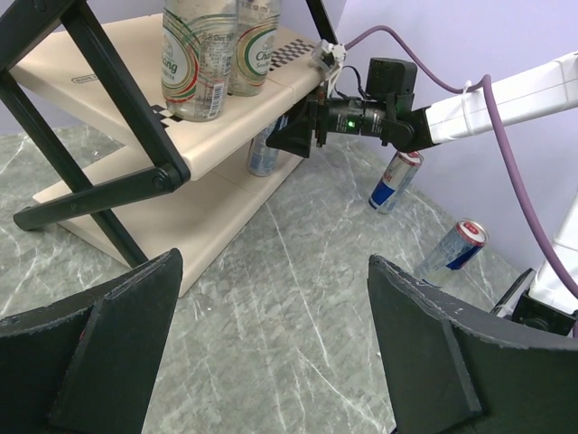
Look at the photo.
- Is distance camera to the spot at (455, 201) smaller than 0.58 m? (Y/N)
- N.
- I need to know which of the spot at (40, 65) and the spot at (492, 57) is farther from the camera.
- The spot at (492, 57).
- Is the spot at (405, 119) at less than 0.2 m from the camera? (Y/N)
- N.
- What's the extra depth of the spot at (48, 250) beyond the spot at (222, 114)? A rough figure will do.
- 0.08 m.
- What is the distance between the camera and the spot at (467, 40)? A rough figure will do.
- 0.70 m.
